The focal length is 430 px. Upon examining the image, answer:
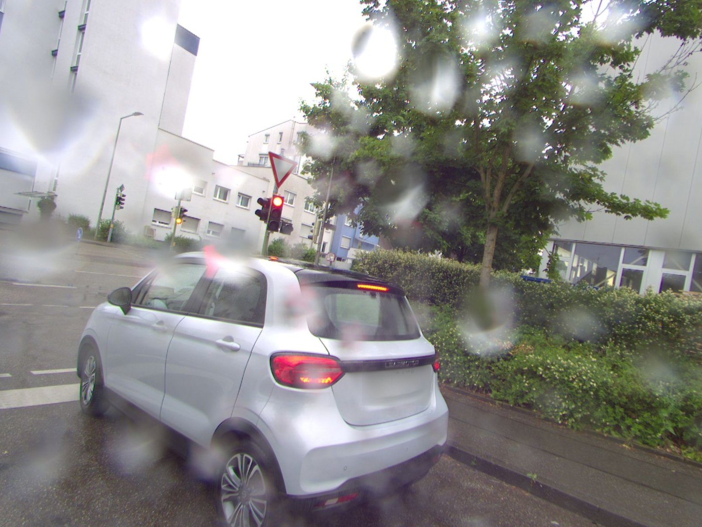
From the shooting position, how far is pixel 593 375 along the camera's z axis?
521cm

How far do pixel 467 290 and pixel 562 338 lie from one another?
237 cm

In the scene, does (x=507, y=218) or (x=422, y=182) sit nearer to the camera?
(x=507, y=218)

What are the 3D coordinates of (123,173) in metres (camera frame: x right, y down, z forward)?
(-16.86, -6.42, 32.96)

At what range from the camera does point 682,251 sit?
45.0 ft

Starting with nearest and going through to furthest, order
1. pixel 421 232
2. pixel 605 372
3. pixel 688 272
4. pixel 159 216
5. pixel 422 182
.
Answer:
pixel 605 372 → pixel 422 182 → pixel 688 272 → pixel 421 232 → pixel 159 216

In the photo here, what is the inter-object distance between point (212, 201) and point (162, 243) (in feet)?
24.7

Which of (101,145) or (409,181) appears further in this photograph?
(101,145)

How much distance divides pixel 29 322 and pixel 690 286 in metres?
17.3

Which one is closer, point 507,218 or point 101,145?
point 507,218

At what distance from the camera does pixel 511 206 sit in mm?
8120

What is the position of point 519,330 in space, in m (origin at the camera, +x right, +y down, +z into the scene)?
(3.01, 1.15, 7.58)

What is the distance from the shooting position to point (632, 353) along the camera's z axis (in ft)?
21.4

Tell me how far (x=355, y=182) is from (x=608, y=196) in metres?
10.5

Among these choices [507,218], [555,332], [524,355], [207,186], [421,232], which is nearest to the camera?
[524,355]

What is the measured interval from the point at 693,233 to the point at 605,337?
9.73 meters

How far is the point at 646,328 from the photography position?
247 inches

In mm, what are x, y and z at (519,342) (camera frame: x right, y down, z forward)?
(2697, 1217, 6816)

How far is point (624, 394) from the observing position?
5.09 metres

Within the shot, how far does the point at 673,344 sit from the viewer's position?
620 cm

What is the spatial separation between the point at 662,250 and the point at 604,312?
9.60m

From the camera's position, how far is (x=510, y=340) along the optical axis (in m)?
6.75

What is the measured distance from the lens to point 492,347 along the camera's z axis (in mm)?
6453
